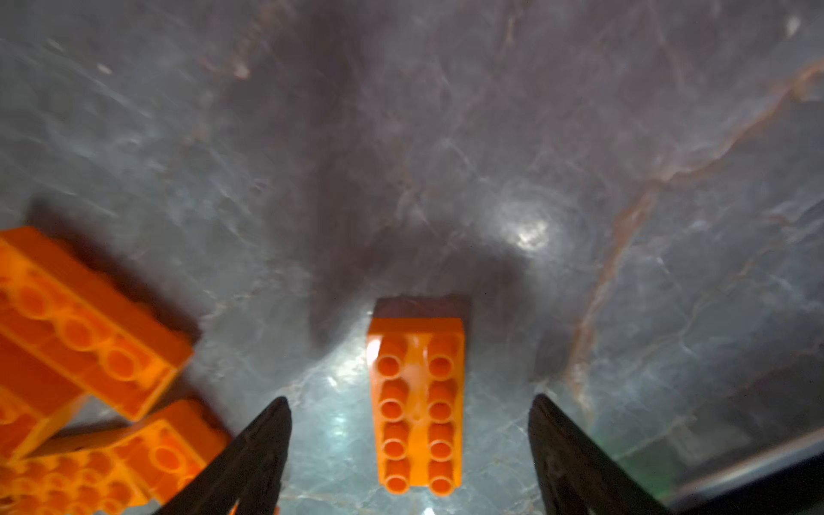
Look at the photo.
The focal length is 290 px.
In the plane normal to the approach direction, the tool must move to align with the orange brick @ <413, 347> by 0.1 inches to the right and 0.8 inches up.
To be level with the orange brick @ <413, 347>, the gripper must still advance 0.3 inches.
